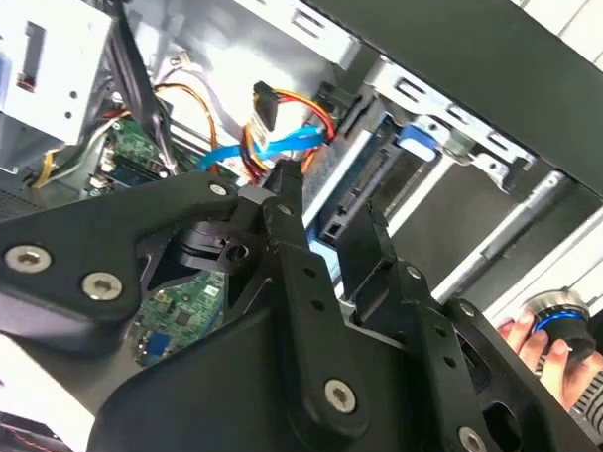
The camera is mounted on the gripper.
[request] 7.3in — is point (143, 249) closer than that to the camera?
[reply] yes
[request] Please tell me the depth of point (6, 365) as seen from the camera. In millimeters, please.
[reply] Its depth is about 62mm.
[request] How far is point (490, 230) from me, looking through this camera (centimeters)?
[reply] I'd estimate 21.1cm.
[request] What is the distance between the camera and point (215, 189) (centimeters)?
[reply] The camera is 11.0cm from point (215, 189).
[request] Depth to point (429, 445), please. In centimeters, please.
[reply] Roughly 6.7cm from the viewpoint.
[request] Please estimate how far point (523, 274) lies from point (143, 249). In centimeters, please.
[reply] Just about 18.3cm.
